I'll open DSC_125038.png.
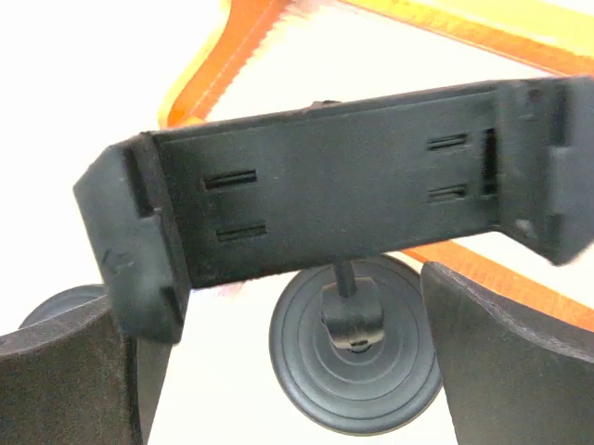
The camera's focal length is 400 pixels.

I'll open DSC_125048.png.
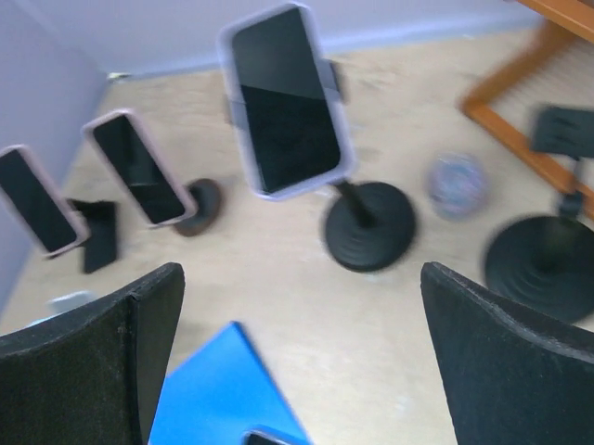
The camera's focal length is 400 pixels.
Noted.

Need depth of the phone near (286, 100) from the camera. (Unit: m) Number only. 0.302
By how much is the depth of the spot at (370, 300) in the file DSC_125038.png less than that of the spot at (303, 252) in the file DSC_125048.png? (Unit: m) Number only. 0.381
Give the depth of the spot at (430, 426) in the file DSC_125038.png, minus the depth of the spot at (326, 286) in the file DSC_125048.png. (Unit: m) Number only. -0.235
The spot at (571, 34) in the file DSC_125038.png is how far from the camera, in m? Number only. 0.127
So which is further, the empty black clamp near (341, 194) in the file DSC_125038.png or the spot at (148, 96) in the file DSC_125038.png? spot at (148, 96) in the file DSC_125038.png
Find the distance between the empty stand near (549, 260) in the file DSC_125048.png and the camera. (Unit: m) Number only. 0.346
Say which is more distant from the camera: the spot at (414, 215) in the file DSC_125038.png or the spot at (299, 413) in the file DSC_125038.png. spot at (299, 413) in the file DSC_125038.png
